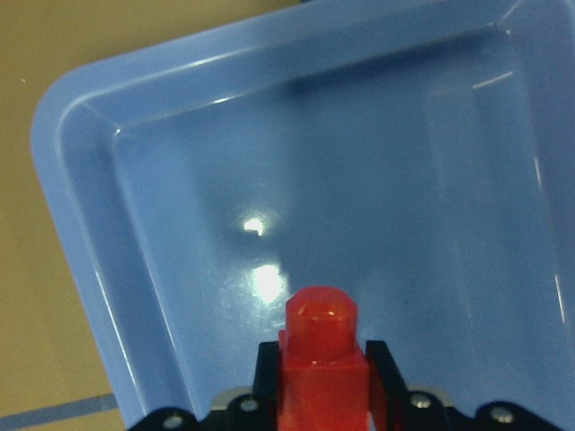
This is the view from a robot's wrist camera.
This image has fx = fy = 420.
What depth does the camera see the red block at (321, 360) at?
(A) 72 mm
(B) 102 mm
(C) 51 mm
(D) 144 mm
(D)
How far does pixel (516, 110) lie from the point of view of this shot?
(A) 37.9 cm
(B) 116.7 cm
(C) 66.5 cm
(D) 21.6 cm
(D)
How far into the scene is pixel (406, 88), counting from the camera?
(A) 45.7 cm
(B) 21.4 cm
(B)
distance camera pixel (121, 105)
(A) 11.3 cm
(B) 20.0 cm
(B)
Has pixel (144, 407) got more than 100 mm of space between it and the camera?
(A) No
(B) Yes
(B)
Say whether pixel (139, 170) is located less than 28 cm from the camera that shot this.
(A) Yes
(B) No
(A)
